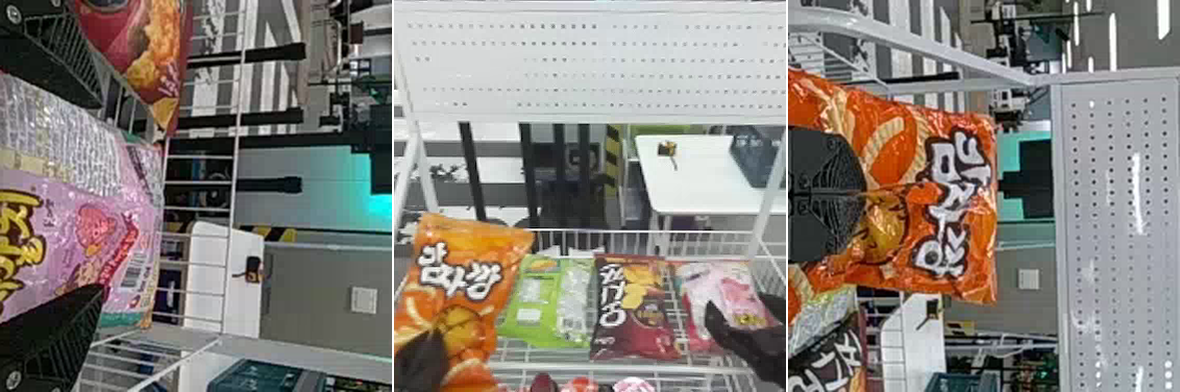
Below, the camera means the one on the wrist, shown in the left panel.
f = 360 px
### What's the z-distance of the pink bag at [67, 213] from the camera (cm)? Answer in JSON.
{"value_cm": 21.2}

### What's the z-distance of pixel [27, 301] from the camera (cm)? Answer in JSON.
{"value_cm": 19.6}

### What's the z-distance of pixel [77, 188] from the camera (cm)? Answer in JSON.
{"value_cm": 22.2}

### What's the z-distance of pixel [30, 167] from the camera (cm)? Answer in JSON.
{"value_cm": 19.4}

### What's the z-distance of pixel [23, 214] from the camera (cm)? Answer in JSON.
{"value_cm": 18.7}

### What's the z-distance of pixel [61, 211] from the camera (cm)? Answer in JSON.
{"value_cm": 20.8}

